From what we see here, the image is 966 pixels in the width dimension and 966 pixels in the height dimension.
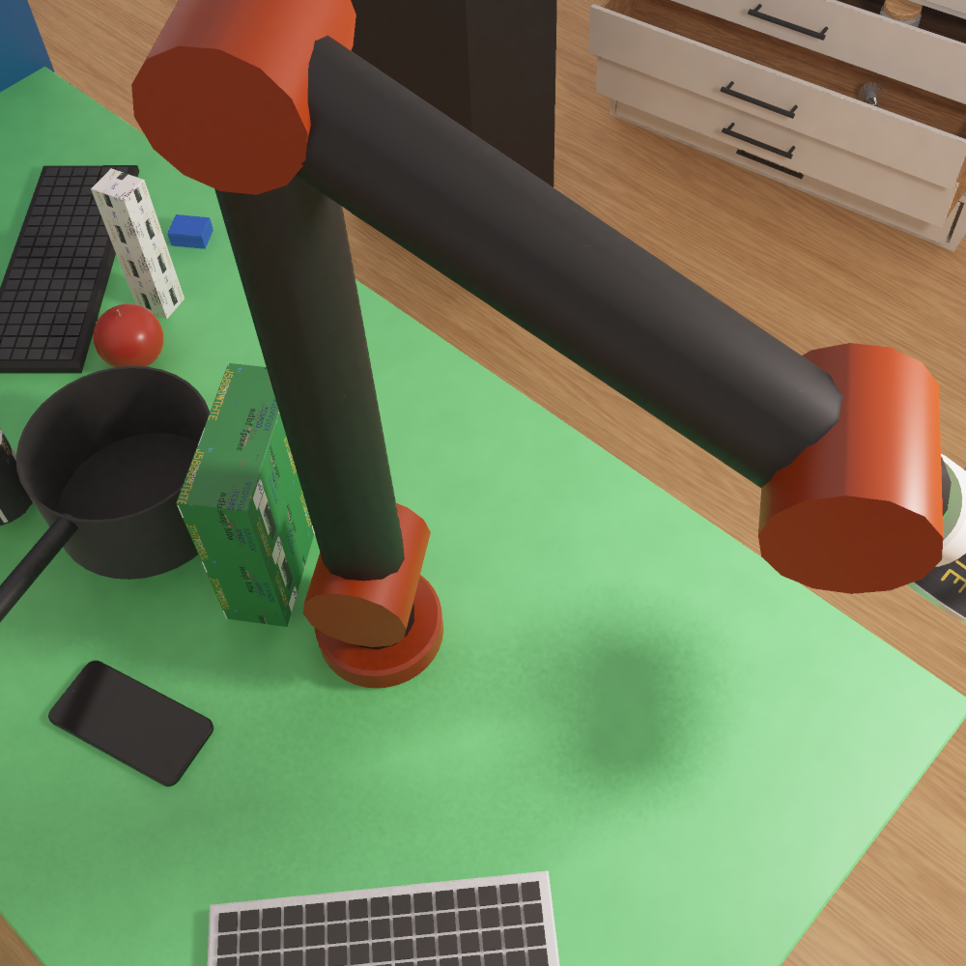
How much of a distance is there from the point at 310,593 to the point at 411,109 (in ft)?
1.79

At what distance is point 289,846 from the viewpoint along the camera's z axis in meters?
1.11

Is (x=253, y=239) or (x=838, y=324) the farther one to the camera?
(x=838, y=324)

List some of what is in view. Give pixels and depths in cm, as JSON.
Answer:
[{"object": "pot", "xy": [110, 472], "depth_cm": 135.4}, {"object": "keyboard", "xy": [56, 274], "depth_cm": 151.8}]

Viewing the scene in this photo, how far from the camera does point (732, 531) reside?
2.34 meters

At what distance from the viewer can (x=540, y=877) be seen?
1071 mm

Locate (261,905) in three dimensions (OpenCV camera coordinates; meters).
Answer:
(-0.195, 0.372, 1.066)

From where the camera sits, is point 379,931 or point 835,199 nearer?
point 379,931

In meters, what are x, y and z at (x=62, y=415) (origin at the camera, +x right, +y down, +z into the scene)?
(-0.452, -0.072, 1.301)

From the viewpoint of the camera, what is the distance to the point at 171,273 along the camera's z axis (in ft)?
4.80

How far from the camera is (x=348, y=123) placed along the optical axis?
64.3cm

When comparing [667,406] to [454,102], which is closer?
[667,406]

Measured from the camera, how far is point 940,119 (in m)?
2.56

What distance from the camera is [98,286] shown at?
150.8 centimetres

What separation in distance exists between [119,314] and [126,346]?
38 mm

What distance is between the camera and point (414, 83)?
2.36 meters

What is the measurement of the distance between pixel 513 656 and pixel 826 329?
165.8 cm

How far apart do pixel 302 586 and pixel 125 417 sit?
29.4 centimetres
